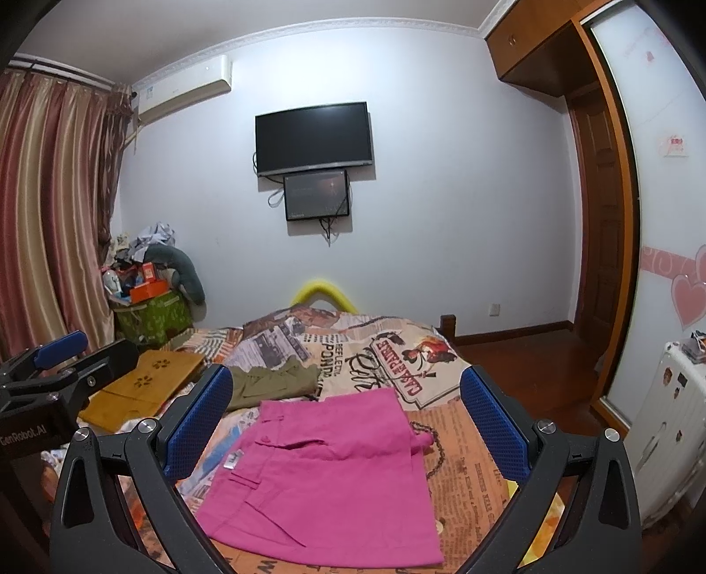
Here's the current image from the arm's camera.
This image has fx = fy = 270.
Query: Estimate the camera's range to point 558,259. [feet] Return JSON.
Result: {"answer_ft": 5.6}
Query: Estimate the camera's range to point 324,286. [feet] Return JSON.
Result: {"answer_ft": 5.8}
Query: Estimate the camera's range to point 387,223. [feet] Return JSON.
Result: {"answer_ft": 5.5}
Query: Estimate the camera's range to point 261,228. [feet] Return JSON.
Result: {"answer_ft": 5.6}
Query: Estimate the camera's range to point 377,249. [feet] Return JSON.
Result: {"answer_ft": 5.7}
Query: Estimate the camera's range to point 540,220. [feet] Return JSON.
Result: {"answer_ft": 5.3}
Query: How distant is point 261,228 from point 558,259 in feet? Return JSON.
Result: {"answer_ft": 7.5}
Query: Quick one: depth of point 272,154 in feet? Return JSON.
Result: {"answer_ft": 5.0}
